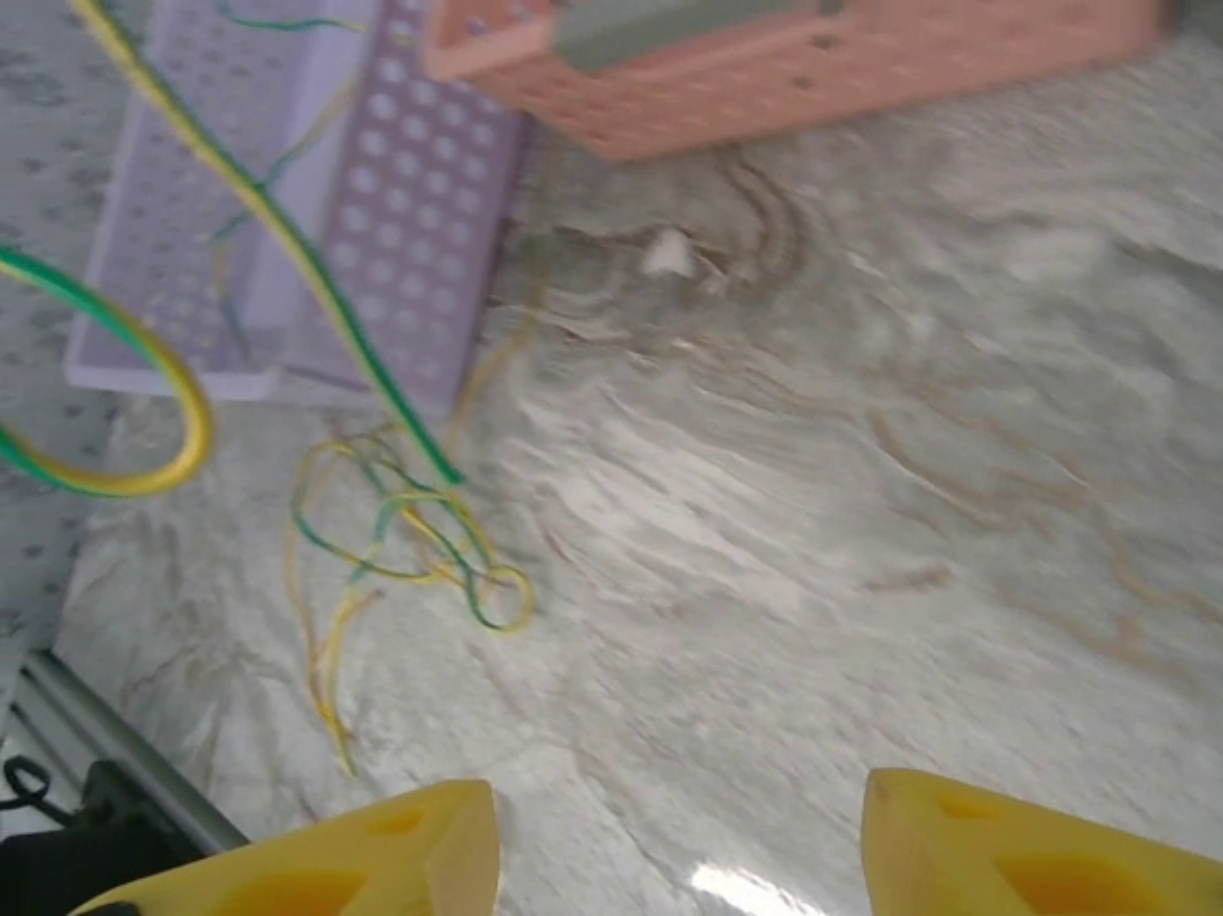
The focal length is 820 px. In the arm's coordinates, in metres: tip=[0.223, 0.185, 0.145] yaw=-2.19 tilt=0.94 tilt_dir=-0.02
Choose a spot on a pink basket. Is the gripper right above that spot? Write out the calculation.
Pink basket: pixel (780, 72)
Going straight down, the gripper lands at: (1017, 770)
Error right in the image ≈ -0.029 m
Error up in the image ≈ 0.193 m
Image right, in the arm's axes = (cos(yaw), sin(yaw)) = (cos(-2.19), sin(-2.19)) = (-0.580, -0.814)
Image up, in the arm's axes = (-sin(yaw), cos(yaw)) = (0.814, -0.580)
Move = error right × image right + error up × image up = -0.029 × (-0.580, -0.814) + 0.193 × (0.814, -0.580) = (0.174, -0.088) m
New position = tip + move = (0.223, 0.185) + (0.174, -0.088) = (0.397, 0.097) m
Distance to move = √(0.174² + (-0.088)²) = 0.195 m
Lined up (within 0.02 m)? 0.195 ≥ 0.02, so no
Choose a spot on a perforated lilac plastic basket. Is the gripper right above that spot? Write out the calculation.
Perforated lilac plastic basket: pixel (404, 187)
Going straight down, the gripper lands at: (1017, 770)
Error right in the image ≈ -0.182 m
Error up in the image ≈ 0.215 m
Image right, in the arm's axes = (cos(yaw), sin(yaw)) = (cos(-2.19), sin(-2.19)) = (-0.580, -0.814)
Image up, in the arm's axes = (-sin(yaw), cos(yaw)) = (0.814, -0.580)
Move = error right × image right + error up × image up = -0.182 × (-0.580, -0.814) + 0.215 × (0.814, -0.580) = (0.281, 0.023) m
New position = tip + move = (0.223, 0.185) + (0.281, 0.023) = (0.504, 0.208) m
Distance to move = √(0.281² + 0.023²) = 0.282 m
Lined up (within 0.02 m)? 0.282 ≥ 0.02, so no
